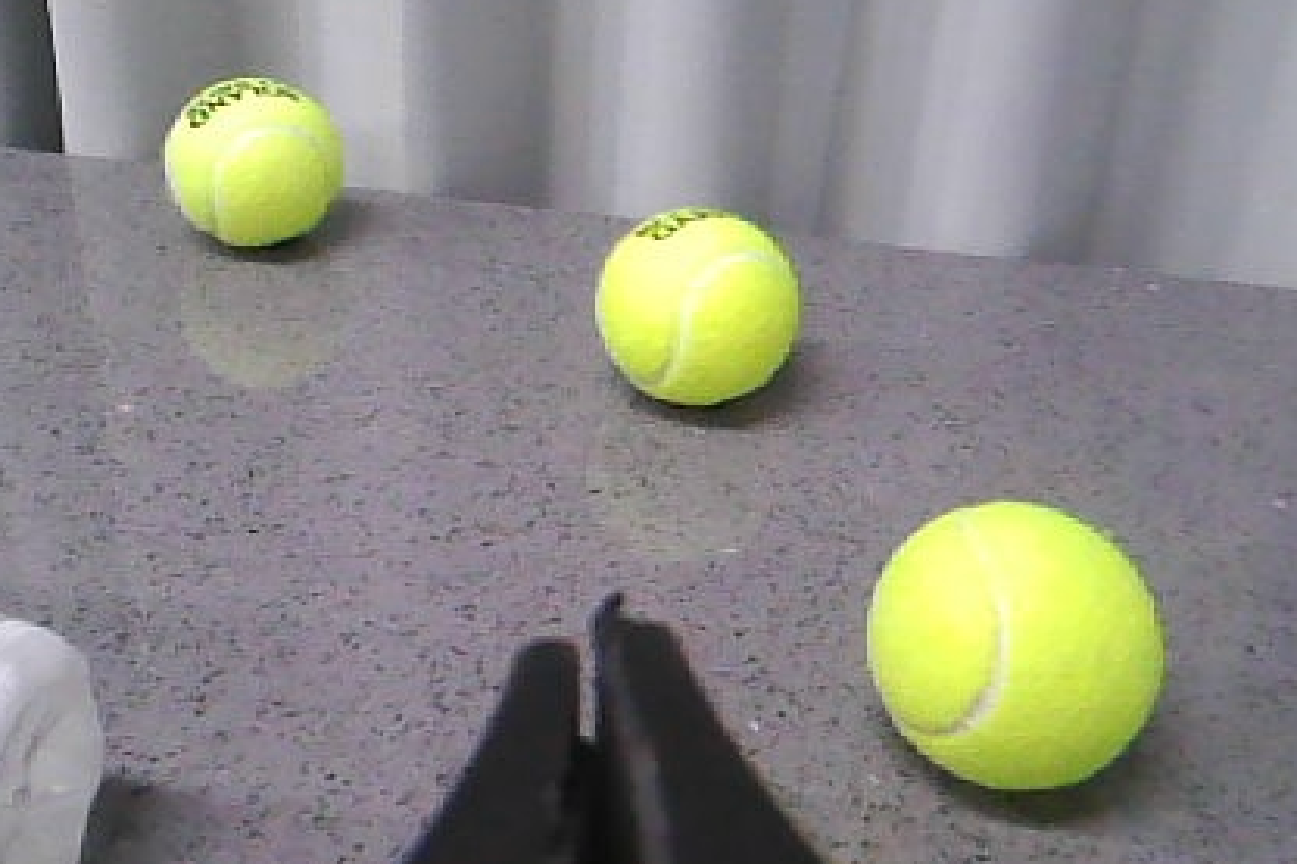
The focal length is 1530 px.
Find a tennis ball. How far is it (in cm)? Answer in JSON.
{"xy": [1011, 634], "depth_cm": 34.5}
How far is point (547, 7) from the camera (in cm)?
66.9
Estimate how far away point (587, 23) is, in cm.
66.4
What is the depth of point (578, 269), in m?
0.615
